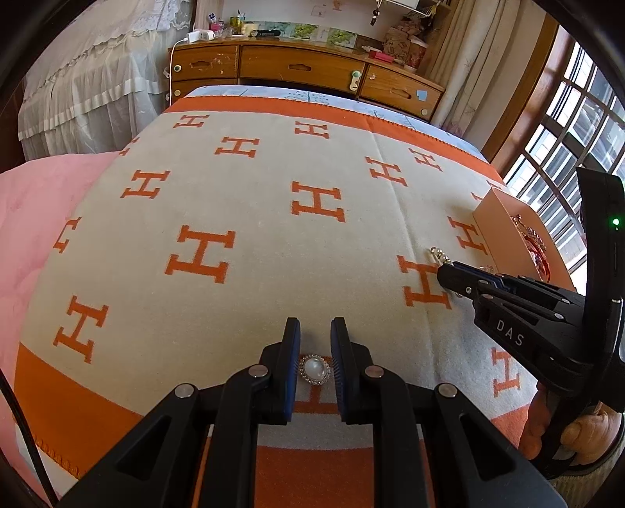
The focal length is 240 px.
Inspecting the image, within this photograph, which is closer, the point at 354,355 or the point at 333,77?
the point at 354,355

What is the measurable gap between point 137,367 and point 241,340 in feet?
0.235

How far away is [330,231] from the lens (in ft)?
0.627

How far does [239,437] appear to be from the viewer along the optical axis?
4.9 cm

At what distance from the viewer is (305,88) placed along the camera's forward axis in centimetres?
78.1

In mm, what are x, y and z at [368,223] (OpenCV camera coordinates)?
(50, -37, 204)

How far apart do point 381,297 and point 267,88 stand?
1.483 feet

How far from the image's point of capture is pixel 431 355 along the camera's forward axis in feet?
0.481

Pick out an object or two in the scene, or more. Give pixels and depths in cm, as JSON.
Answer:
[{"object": "pin", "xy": [439, 254], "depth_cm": 19.8}, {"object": "oval white stone", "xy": [314, 369], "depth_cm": 13.1}]

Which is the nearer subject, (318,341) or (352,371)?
(352,371)

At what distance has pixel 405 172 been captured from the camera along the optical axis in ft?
0.882

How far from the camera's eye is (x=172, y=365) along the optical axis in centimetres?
11.6

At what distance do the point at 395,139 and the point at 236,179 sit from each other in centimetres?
26.1

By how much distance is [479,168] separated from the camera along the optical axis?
36.2 centimetres

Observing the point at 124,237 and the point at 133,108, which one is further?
the point at 133,108

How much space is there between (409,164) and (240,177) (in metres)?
0.220

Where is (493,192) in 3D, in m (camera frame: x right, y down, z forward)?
(0.217, -0.086, 0.214)

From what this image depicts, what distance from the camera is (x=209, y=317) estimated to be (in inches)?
5.40
